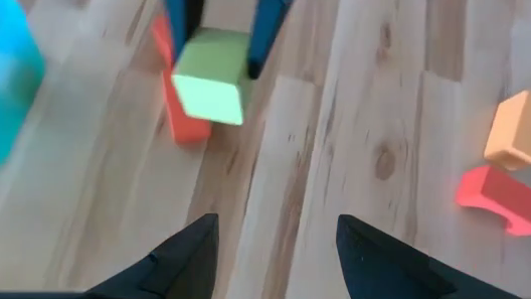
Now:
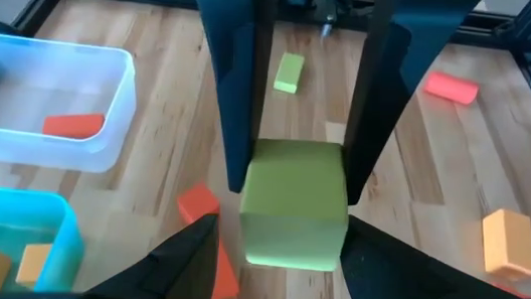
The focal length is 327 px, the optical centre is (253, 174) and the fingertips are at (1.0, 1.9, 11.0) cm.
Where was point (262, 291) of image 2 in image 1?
[236, 141]
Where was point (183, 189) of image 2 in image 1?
[163, 19]
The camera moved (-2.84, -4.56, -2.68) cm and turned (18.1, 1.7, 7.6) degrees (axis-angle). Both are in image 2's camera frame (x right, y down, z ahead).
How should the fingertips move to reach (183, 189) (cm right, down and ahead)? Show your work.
In image 1: (163, 19)
Lens distortion: small
Without the rotation = (163, 19) rotated by (-18.1, -1.7, -7.6) degrees = (149, 144)
Shift in y = 144 - 189 = -45 px
Pixels from centre = 144 - 174 = -30 px
Depth = (focal length * move down - pixels from centre * move ahead) / shift = (327 * (-4.56) - (-30) * (-2.68)) / (-45) = (-1491.12 - 80.4) / (-45) = -1571.52 / (-45) = 34.9 cm
Right of the camera = (x - centre x) * depth / focal length = (183 - 253) * 34.9 / 327 = -7.5 cm
Down from the camera = (y - centre y) * depth / focal length = (189 - 174) * 34.9 / 327 = 1.6 cm
Offset = (right, down, depth) - fingertips = (-7.5, 1.6, 34.9) - (1.0, 1.9, 11.0) = (-8.5, -0.3, 23.9) cm
Between the fingers? no
